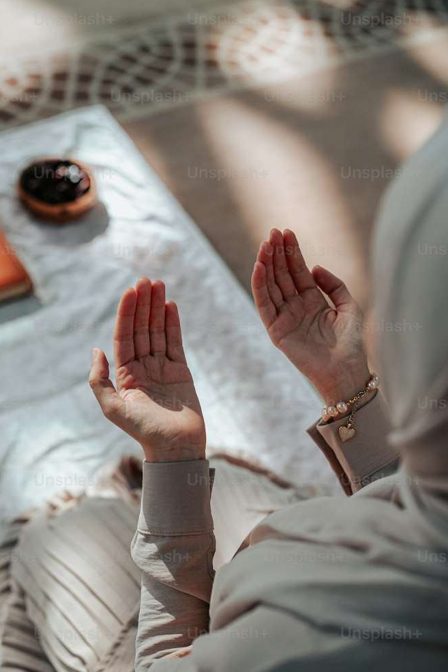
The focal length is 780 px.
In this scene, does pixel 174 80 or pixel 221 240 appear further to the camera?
pixel 174 80

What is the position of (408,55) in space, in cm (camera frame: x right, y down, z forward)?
(74, -114, 323)

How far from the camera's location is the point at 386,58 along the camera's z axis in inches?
126

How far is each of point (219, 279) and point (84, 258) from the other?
15.9 inches

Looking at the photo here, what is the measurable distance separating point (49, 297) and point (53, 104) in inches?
37.5

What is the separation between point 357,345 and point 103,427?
35.6 inches

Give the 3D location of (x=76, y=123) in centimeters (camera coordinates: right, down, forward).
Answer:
(-50, -72, 263)

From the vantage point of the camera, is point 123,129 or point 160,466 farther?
point 123,129

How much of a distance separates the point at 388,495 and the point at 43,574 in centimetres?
81

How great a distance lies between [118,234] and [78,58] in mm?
1029

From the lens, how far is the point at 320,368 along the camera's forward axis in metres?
1.23

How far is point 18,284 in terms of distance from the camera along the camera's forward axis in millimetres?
2103

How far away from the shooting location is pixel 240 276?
7.83ft

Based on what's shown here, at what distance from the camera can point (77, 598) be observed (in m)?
1.31

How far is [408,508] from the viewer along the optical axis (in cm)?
69

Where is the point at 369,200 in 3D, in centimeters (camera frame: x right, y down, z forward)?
(49, -45, 266)

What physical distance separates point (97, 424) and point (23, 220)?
0.74m

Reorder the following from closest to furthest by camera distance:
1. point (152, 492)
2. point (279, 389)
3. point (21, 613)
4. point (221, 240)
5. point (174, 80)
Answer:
1. point (152, 492)
2. point (21, 613)
3. point (279, 389)
4. point (221, 240)
5. point (174, 80)

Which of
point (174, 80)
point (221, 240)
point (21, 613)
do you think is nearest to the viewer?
point (21, 613)

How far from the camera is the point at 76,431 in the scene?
1937mm

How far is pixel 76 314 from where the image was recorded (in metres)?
2.16

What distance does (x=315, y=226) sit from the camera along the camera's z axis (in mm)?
2551

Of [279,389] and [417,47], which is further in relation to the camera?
[417,47]
